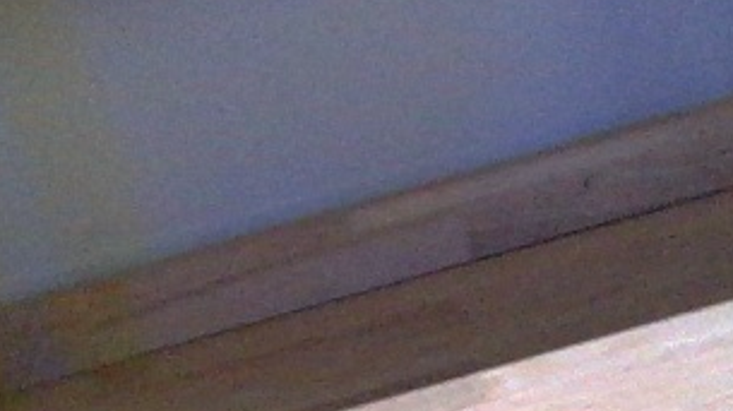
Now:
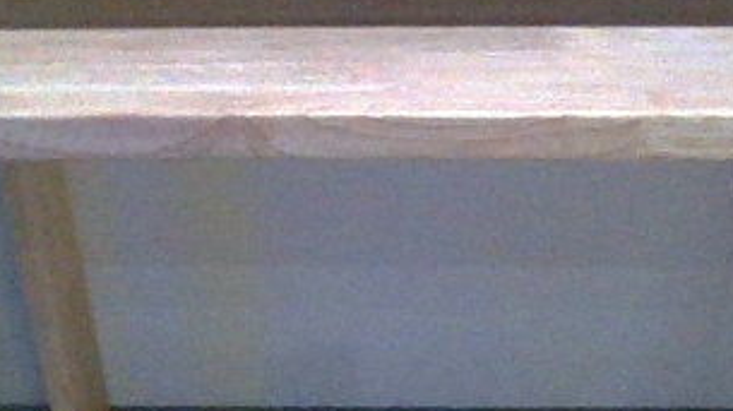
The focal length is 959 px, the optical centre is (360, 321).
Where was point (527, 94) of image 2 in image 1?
out of view
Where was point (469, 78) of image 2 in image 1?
out of view
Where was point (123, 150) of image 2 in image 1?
out of view
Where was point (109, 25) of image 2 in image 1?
out of view
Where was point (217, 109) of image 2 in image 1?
out of view
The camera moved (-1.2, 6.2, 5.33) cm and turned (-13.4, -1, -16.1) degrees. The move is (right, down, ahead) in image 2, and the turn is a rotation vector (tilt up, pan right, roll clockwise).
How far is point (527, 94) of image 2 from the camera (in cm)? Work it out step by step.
Match in image 1: out of view, so can't triangulate
Depth ~ 34.6 cm
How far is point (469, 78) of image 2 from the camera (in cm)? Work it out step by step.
Match in image 1: out of view, so can't triangulate
Depth ~ 36.4 cm
